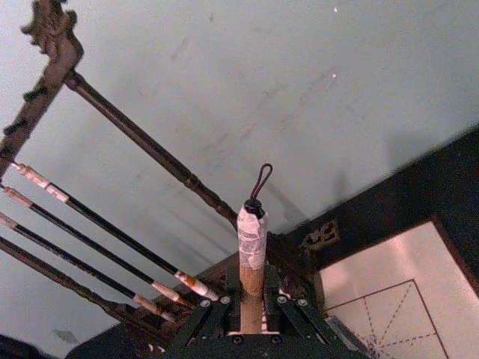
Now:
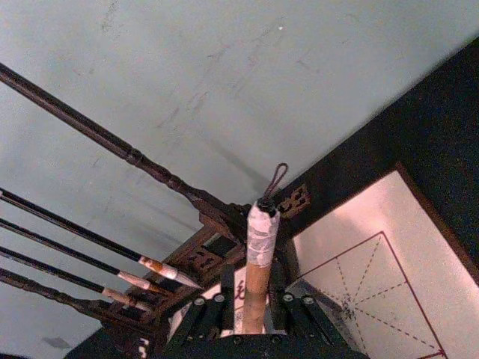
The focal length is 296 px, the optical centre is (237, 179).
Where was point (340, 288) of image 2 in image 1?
[367, 328]
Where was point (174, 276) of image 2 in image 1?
[204, 293]
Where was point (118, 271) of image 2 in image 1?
[152, 280]
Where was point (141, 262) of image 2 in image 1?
[176, 275]
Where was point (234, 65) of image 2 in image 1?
[286, 103]
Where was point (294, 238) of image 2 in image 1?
[321, 271]
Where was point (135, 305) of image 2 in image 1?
[161, 314]
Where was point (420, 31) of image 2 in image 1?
[466, 92]
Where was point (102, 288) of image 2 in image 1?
[133, 294]
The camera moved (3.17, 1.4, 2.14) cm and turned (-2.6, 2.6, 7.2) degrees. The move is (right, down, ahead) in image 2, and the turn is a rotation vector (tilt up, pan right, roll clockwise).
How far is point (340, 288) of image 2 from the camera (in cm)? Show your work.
Match in image 1: (367, 328)
Lens distortion: small
With the camera's turn undone = (367, 328) rotated by (2.6, -2.6, -7.2) degrees = (365, 293)
Parallax in x = 365 - 340 = 25 px
Pixels from centre = 365 - 237 = 128 px
Depth = (focal length * move right - pixels from centre * move ahead) / parallax = (296 * 3.17 - 128 * 2.14) / 25 = (938.32 - 273.92) / 25 = 664.4 / 25 = 26.6 cm
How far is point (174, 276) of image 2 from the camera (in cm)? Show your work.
Match in image 1: (204, 293)
Lens distortion: small
With the camera's turn undone = (204, 293) rotated by (2.6, -2.6, -7.2) degrees = (205, 282)
Parallax in x = 205 - 174 = 31 px
Pixels from centre = 205 - 237 = -32 px
Depth = (focal length * move right - pixels from centre * move ahead) / parallax = (296 * 3.17 - (-32) * 2.14) / 31 = (938.32 - (-68.48)) / 31 = 1006.8 / 31 = 32.5 cm
